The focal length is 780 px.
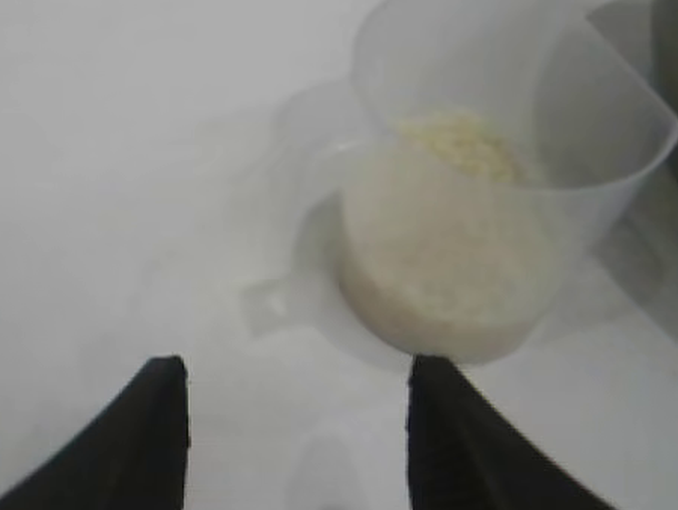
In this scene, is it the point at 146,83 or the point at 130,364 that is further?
the point at 146,83

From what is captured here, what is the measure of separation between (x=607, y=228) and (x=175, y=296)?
0.133 metres

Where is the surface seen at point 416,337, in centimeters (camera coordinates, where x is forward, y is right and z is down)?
(20.8, 2.0, 2.2)

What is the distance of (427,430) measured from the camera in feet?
0.359

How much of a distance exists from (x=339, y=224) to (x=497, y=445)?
0.153 m

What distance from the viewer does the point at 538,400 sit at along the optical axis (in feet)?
0.697

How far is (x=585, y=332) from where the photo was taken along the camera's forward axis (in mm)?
228

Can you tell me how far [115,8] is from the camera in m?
0.298

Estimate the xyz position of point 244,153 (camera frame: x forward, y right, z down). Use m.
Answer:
(0.257, -0.031, -0.034)

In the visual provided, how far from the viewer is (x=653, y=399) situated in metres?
0.217

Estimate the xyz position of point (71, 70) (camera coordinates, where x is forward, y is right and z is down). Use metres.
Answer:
(0.274, -0.096, -0.066)

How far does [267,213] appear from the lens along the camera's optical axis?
242 millimetres

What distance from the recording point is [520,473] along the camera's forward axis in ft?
0.290

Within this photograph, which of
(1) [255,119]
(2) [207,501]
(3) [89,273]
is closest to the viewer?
(2) [207,501]

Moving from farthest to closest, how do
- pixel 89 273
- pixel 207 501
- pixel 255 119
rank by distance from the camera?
1. pixel 255 119
2. pixel 89 273
3. pixel 207 501

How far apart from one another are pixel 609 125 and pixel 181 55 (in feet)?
0.498

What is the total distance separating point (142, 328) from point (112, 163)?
2.52 inches

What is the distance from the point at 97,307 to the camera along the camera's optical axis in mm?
214

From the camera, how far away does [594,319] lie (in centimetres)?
23.1

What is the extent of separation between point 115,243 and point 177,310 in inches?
1.20

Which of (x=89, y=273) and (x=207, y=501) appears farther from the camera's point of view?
(x=89, y=273)

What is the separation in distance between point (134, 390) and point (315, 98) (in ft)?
0.622

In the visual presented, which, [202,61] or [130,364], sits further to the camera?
[202,61]
